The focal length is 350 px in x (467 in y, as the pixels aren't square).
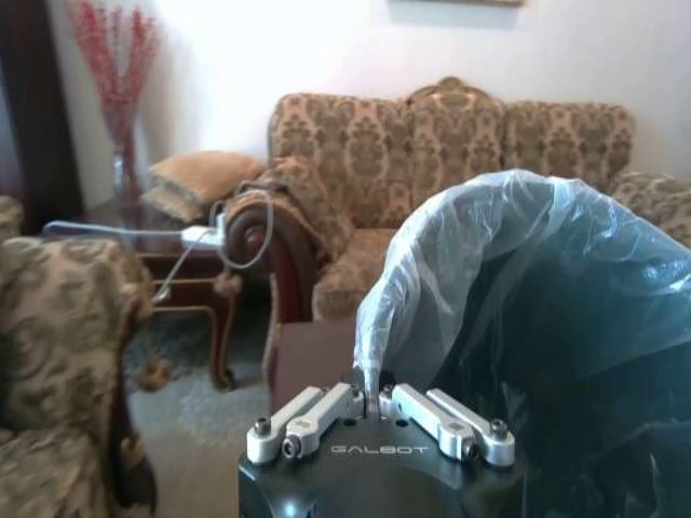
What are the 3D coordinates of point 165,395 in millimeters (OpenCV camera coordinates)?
(-752, 414, 1426)

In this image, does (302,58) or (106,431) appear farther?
(302,58)

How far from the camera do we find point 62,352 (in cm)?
72.8

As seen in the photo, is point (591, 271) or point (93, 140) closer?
point (591, 271)

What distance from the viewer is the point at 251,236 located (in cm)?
126.2

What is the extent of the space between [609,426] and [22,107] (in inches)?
88.85

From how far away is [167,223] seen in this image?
156.2cm

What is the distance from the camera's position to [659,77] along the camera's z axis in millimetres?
2203

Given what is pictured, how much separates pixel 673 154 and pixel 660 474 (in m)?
2.948

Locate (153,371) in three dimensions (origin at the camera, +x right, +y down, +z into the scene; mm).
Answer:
(-566, 241, 1007)

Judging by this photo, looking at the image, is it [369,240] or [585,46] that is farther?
[585,46]

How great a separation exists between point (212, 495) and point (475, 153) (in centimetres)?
168.9

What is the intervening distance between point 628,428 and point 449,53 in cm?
211.9

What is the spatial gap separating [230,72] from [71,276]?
1440mm

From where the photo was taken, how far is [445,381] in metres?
0.236

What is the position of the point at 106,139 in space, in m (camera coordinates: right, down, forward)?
(-1.367, -0.510, 1.958)

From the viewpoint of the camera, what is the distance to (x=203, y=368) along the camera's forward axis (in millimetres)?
1570

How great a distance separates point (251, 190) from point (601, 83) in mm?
2210

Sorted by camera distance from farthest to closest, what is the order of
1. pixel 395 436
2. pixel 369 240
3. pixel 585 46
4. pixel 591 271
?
pixel 585 46, pixel 369 240, pixel 591 271, pixel 395 436

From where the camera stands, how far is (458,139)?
1876 mm

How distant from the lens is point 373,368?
177 mm

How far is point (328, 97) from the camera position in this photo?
180.9 cm

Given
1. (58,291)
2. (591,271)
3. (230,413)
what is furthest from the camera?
(230,413)
